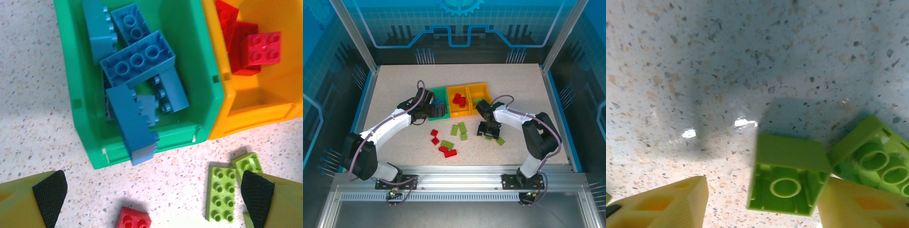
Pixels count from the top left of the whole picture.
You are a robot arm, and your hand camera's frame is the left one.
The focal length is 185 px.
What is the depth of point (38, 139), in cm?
19.4
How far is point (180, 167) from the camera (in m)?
0.221
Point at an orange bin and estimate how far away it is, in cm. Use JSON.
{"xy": [256, 114], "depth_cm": 19.9}
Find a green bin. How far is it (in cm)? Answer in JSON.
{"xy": [203, 71], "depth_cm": 16.0}
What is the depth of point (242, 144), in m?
0.241
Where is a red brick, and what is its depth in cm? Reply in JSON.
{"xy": [134, 219], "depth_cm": 18.6}
